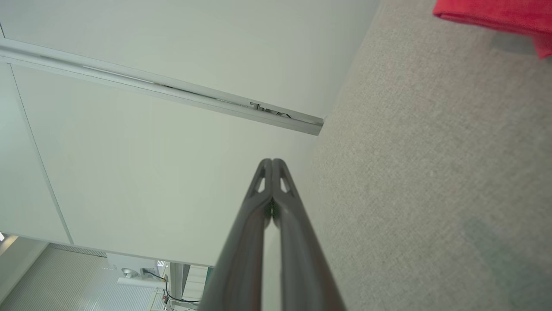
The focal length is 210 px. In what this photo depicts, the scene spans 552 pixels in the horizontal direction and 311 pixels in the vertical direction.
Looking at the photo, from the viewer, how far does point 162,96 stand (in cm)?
68.9

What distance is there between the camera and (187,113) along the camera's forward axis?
72.2 cm

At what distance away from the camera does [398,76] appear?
0.729 feet

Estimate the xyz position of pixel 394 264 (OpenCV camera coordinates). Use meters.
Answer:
(0.100, 0.094, 0.175)

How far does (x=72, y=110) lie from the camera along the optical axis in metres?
0.718

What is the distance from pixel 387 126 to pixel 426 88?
4.9cm

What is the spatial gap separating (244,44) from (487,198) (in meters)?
0.636

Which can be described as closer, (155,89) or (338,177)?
(338,177)

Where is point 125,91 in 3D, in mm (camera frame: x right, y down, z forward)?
(-488, -197, 683)

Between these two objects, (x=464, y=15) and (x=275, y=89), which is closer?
(x=464, y=15)

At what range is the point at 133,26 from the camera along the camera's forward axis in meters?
0.594

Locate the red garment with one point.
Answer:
(496, 15)

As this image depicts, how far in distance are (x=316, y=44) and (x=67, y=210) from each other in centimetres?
131.8

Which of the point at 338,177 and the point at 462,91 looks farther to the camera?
the point at 338,177

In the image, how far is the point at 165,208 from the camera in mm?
974

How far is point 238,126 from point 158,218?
65.0 centimetres

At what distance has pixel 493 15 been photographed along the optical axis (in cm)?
9.3

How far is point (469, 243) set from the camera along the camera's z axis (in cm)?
12.6
